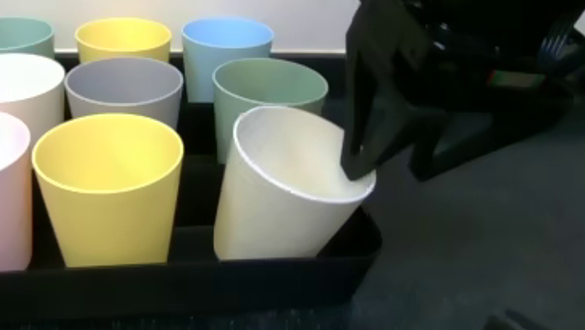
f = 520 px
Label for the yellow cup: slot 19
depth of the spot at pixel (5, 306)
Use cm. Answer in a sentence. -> That's 24.0 centimeters.
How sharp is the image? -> The image is a little soft and low in detail, but the main objects are easy to make out.
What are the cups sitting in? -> They are sitting in a black tray on a dark surface.
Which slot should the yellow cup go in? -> Slot 19
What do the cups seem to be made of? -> They seem to be made of a matte, plastic-like material.
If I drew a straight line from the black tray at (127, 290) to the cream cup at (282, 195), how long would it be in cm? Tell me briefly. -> Roughly 9.1 centimeters.
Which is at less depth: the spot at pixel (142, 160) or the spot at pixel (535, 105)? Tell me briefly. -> The spot at pixel (535, 105), by the look of it.
